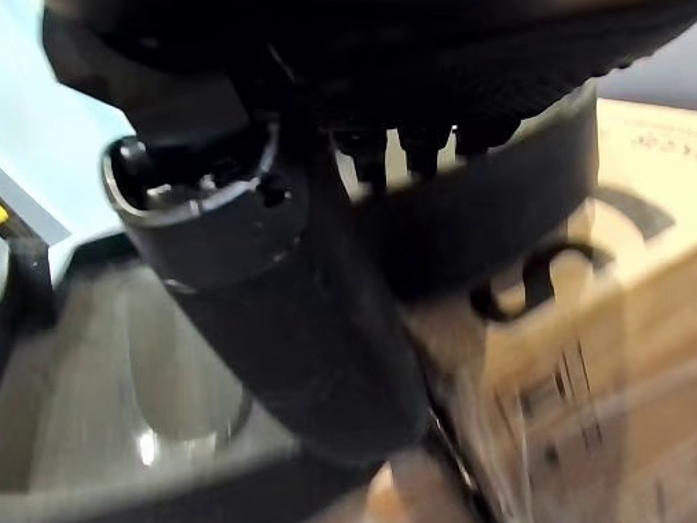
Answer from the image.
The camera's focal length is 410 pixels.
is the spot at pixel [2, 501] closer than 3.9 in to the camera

No

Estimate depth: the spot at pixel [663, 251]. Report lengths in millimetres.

113 mm

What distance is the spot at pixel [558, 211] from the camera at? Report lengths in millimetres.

119 mm

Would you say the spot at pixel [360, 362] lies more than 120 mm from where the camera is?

No

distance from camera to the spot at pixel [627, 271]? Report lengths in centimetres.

11.4 cm

